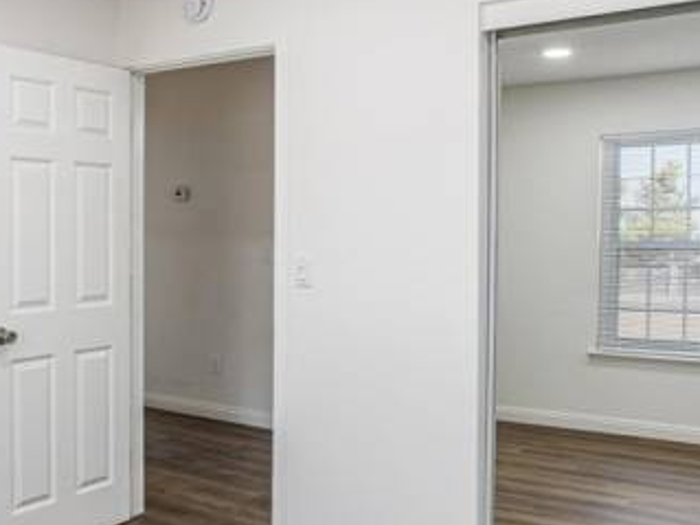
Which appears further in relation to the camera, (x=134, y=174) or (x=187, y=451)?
(x=187, y=451)

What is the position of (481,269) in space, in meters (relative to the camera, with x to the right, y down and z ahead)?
(0.43, 0.02, 3.23)

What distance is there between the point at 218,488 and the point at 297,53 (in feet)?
7.68

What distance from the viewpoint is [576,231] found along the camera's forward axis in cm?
336

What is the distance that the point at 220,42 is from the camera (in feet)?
12.5

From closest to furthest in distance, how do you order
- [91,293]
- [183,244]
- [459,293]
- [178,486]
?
1. [459,293]
2. [91,293]
3. [178,486]
4. [183,244]

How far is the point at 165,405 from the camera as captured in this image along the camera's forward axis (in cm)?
661

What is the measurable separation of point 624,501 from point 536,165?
142 cm

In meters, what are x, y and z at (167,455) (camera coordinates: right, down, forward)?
(-1.10, 1.16, 5.32)

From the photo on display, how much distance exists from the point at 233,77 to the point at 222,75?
9cm

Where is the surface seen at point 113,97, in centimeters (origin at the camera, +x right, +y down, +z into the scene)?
(-106, -74, 392)

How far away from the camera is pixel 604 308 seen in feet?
10.9

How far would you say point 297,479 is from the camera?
11.9 ft

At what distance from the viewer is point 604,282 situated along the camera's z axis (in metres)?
3.33

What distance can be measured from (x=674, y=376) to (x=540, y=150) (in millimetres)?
875

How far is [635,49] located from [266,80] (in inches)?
133

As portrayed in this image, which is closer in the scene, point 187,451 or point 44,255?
point 44,255

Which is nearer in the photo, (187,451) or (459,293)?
(459,293)

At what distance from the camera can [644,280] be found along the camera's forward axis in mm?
3240

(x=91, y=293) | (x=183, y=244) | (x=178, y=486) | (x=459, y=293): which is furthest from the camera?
(x=183, y=244)

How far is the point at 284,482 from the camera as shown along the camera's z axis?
3.65 meters

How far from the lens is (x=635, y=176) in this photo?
10.6 ft

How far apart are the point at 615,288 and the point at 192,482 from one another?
99.6 inches
